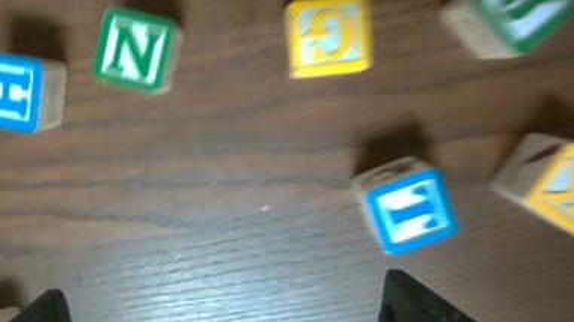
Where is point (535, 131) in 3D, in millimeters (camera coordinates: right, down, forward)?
(112, -14, 241)

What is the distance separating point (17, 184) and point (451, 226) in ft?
0.656

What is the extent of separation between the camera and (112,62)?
0.623 feet

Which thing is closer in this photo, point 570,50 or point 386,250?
point 386,250

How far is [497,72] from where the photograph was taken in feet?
0.770

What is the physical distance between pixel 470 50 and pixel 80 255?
8.21 inches

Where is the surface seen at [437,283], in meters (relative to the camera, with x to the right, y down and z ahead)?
(0.071, 0.059, 0.250)

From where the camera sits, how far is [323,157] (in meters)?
0.235

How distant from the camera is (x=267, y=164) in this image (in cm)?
23.4

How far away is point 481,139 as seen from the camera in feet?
0.786

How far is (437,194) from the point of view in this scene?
0.690 feet

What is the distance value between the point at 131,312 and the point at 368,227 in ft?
0.410

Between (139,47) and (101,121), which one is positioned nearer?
(139,47)

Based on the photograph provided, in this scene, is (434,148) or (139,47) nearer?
(139,47)

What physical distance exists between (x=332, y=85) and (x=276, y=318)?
11.8 centimetres

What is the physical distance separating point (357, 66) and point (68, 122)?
0.136 metres

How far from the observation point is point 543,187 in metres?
0.213

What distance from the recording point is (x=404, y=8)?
0.226 metres

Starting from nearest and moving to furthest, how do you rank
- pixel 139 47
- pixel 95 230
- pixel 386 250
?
pixel 139 47
pixel 386 250
pixel 95 230

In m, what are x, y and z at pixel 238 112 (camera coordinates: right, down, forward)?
(-0.023, -0.023, 0.228)

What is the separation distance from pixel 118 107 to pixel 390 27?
13.1cm

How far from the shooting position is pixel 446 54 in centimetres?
23.1

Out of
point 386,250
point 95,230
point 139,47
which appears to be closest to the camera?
point 139,47
